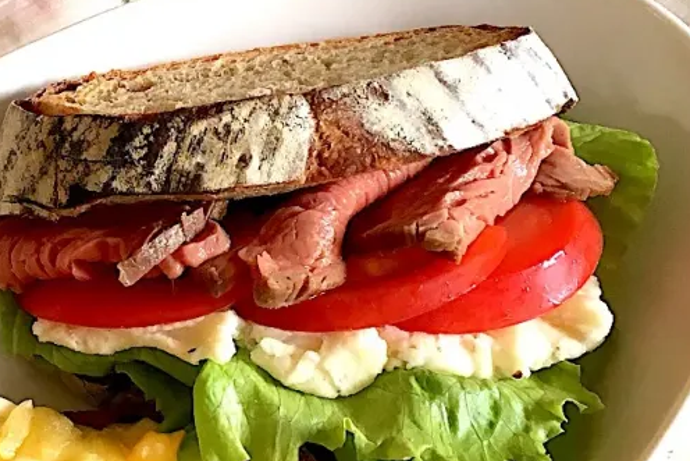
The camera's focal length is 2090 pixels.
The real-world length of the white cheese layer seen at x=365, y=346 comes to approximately 106 mm.
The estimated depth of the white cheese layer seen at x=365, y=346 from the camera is 393 mm.
